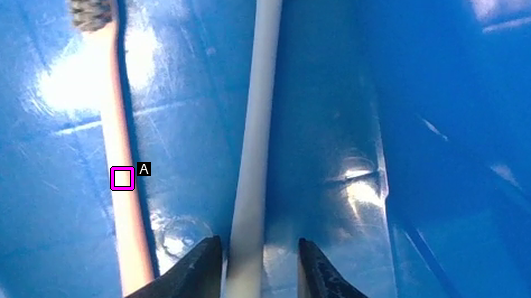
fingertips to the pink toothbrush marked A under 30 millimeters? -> no
